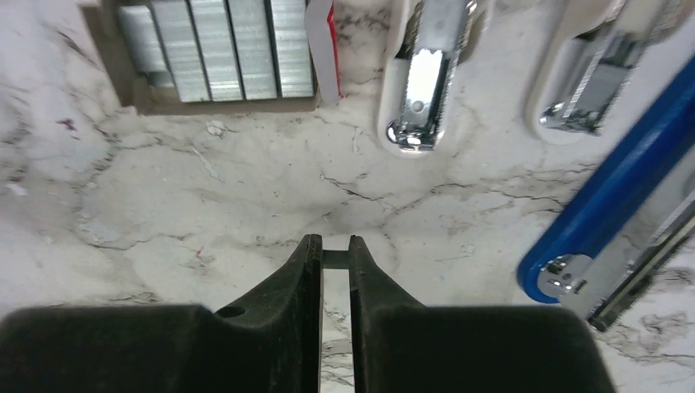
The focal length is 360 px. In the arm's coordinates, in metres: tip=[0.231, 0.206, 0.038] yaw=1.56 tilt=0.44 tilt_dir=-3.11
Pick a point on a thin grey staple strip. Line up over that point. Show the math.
Thin grey staple strip: pixel (334, 258)
Going straight down, the gripper lands at: (339, 219)
Error right in the image ≈ -0.002 m
Error up in the image ≈ -0.011 m
Image right, in the arm's axes = (cos(yaw), sin(yaw)) = (cos(1.56), sin(1.56)) = (0.011, 1.000)
Image up, in the arm's axes = (-sin(yaw), cos(yaw)) = (-1.000, 0.011)
Move = error right × image right + error up × image up = -0.002 × (0.011, 1.000) + (-0.011) × (-1.000, 0.011) = (0.011, -0.002) m
New position = tip + move = (0.231, 0.206) + (0.011, -0.002) = (0.242, 0.204) m
Distance to move = √(0.011² + (-0.002)²) = 0.011 m
Lined up already (within 0.02 m)? 0.011 < 0.02, so yes
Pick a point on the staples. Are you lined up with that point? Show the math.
Staples: pixel (213, 49)
Going straight down, the gripper lands at: (339, 219)
Error right in the image ≈ -0.044 m
Error up in the image ≈ 0.076 m
Image right, in the arm's axes = (cos(yaw), sin(yaw)) = (cos(1.56), sin(1.56)) = (0.011, 1.000)
Image up, in the arm's axes = (-sin(yaw), cos(yaw)) = (-1.000, 0.011)
Move = error right × image right + error up × image up = -0.044 × (0.011, 1.000) + 0.076 × (-1.000, 0.011) = (-0.076, -0.043) m
New position = tip + move = (0.231, 0.206) + (-0.076, -0.043) = (0.155, 0.163) m
Distance to move = √((-0.076)² + (-0.043)²) = 0.087 m
Lined up (within 0.02 m)? 0.087 ≥ 0.02, so no
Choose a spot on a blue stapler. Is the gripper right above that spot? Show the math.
Blue stapler: pixel (623, 181)
Going straight down, the gripper lands at: (339, 219)
Error right in the image ≈ 0.121 m
Error up in the image ≈ 0.023 m
Image right, in the arm's axes = (cos(yaw), sin(yaw)) = (cos(1.56), sin(1.56)) = (0.011, 1.000)
Image up, in the arm's axes = (-sin(yaw), cos(yaw)) = (-1.000, 0.011)
Move = error right × image right + error up × image up = 0.121 × (0.011, 1.000) + 0.023 × (-1.000, 0.011) = (-0.022, 0.121) m
New position = tip + move = (0.231, 0.206) + (-0.022, 0.121) = (0.209, 0.327) m
Distance to move = √((-0.022)² + 0.121²) = 0.123 m
Lined up (within 0.02 m)? 0.123 ≥ 0.02, so no
